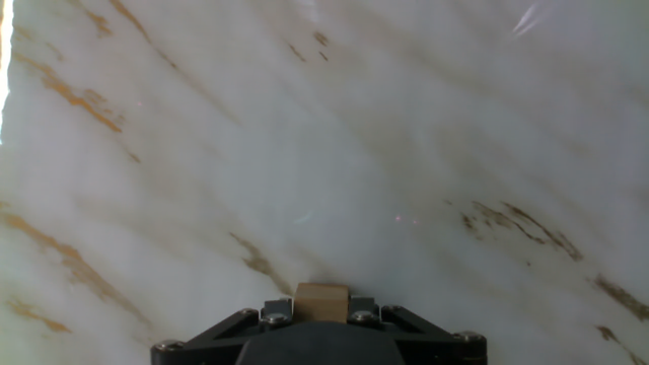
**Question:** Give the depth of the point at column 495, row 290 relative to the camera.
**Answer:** 0.282 m

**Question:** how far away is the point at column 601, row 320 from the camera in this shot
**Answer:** 0.280 m

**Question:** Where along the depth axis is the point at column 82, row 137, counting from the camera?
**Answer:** 0.289 m

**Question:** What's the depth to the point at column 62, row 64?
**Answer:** 0.286 m

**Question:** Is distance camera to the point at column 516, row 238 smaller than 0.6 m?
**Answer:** yes

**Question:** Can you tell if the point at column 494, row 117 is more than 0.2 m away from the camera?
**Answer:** yes

